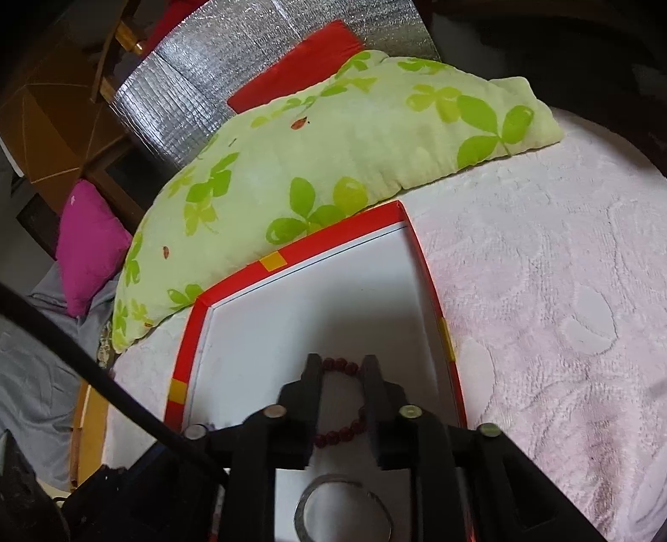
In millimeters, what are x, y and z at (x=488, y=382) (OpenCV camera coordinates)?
(90, 64, 124)

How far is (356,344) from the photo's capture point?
0.18 m

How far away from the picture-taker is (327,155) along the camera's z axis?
0.802 feet

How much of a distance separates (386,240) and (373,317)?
7.4 cm

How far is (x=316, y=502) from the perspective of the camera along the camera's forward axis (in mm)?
116

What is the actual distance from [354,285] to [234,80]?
78.4 centimetres

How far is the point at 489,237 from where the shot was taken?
0.18m

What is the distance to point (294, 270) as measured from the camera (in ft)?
0.85

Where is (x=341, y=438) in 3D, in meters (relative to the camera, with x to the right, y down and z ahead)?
(0.005, 0.101, 0.136)

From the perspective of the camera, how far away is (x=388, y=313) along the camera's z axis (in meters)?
0.18

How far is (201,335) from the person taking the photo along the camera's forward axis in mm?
284

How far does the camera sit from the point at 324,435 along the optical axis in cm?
14.4

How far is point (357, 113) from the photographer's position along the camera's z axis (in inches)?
9.06

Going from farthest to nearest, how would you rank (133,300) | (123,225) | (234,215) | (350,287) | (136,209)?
(136,209) > (123,225) > (133,300) > (234,215) > (350,287)

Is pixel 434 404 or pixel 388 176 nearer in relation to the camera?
pixel 434 404

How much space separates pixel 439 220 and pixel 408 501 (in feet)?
0.71

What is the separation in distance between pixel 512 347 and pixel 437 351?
4.9 cm

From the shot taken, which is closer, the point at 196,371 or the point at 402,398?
the point at 402,398

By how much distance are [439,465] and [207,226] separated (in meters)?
0.33

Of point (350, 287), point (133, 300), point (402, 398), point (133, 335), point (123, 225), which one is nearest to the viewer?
point (402, 398)

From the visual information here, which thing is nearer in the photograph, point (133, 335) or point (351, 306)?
point (351, 306)

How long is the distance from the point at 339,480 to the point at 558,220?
254mm

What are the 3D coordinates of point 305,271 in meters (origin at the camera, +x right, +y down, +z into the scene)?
(-0.027, 0.000, 0.252)
